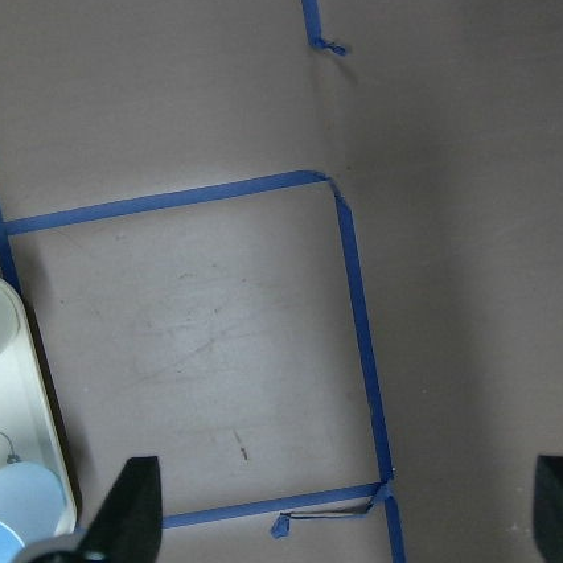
What is the forward (approach-axis) distance from the jaw tips to the light-blue IKEA cup located at 13,510? Answer in a sentence. Answer: In the pointing direction, the distance still to close between the jaws and the light-blue IKEA cup located at 13,510 is 0.214 m.
Is the light-blue IKEA cup located at 13,510 on the left or right of the gripper as seen in the photo? Answer in a sentence. Answer: Measured against the claw, the light-blue IKEA cup located at 13,510 lies left.
Give the up/down error between the gripper's forward axis and the light-blue IKEA cup located at 13,510, measured in the wrist camera view. Answer in a sentence. Answer: The vertical component of the light-blue IKEA cup located at 13,510's offset from the gripper axis, in the wrist image, is 0.135 m down.
